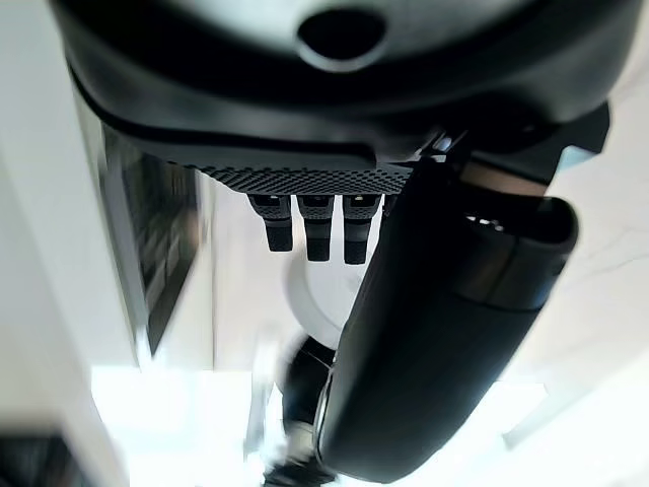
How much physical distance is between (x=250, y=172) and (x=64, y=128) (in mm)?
197

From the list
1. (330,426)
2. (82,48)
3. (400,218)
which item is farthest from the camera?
(330,426)

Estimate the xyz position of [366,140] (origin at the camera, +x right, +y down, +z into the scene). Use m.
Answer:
(0.005, -0.023, 0.060)

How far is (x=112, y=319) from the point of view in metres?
0.295

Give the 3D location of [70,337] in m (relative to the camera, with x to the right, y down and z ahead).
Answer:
(-0.261, 0.079, 0.297)

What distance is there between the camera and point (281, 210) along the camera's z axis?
0.485 ft

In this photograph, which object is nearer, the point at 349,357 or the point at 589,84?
the point at 589,84

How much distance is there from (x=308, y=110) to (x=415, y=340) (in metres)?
0.053

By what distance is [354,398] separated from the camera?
3.38 inches

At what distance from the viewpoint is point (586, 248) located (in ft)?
3.009

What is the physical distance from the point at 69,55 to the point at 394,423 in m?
0.106

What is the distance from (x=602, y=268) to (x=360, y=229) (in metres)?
1.127

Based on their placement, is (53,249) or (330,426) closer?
(330,426)

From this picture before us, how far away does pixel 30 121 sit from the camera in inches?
7.37

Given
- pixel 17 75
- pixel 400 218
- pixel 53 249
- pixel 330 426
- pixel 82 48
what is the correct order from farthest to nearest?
pixel 53 249
pixel 17 75
pixel 330 426
pixel 400 218
pixel 82 48

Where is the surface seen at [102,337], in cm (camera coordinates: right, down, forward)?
(-23.6, 8.1, 30.7)

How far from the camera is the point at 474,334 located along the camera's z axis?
0.218 feet

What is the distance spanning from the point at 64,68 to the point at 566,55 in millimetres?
246

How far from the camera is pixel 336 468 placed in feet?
0.321

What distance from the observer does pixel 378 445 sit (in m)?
0.089

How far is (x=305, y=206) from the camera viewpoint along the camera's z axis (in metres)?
0.151

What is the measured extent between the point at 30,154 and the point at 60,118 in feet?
0.113

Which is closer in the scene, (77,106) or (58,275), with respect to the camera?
(77,106)
